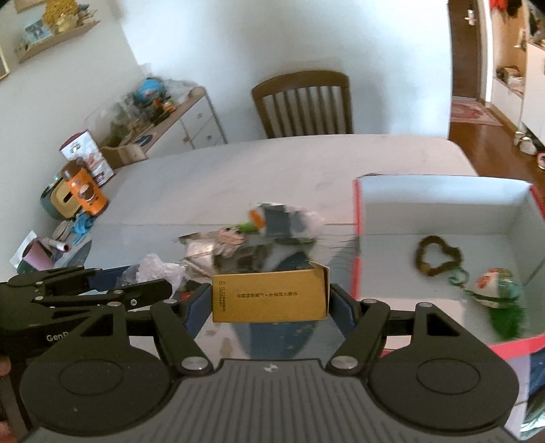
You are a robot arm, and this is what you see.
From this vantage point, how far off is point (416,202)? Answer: 297 mm
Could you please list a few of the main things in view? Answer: A table, a wooden chair, an open box, a gripper and assorted small items
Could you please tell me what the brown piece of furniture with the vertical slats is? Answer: It is a wooden chair.
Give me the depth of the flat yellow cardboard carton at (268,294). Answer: 120 mm
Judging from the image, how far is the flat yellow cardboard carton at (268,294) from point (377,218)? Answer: 264 mm
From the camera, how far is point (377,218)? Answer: 332 mm
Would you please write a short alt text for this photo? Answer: A black robotic gripper holds an orange-brown box above a cluttered table in a home.
